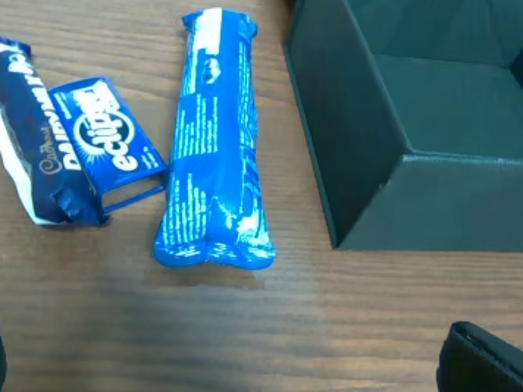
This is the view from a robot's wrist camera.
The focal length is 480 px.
Is the blue packet near (212, 228) on the gripper's line, within 2 centimeters? Return a boolean.
false
Give me the depth of the blue packet near (212, 228). In centimeters, please. Answer in a sentence.
The depth of the blue packet near (212, 228) is 22.1 centimeters.
